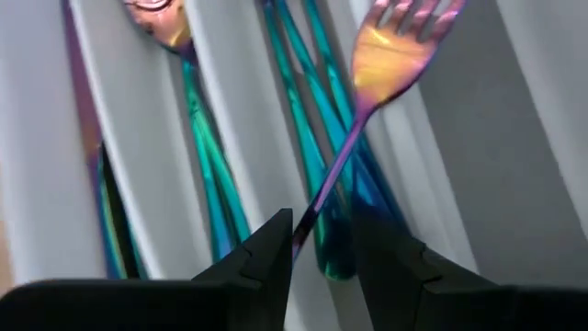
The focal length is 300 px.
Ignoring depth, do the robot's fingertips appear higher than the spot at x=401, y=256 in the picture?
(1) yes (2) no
(1)
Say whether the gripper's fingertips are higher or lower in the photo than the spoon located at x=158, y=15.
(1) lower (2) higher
(1)
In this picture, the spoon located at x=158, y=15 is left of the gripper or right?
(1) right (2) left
(2)
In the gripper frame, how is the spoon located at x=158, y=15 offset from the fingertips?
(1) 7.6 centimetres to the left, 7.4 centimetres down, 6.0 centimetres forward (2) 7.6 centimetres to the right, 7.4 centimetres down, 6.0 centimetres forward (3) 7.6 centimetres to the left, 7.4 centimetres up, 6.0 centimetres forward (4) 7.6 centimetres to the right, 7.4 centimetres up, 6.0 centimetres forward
(3)
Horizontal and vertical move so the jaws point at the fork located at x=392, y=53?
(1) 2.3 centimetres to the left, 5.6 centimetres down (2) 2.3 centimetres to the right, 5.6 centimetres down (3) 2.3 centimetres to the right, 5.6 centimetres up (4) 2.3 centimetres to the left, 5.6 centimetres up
(3)
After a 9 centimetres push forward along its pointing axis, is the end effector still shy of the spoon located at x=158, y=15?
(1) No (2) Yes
(1)
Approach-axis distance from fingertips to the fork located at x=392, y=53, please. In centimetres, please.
1.6 centimetres
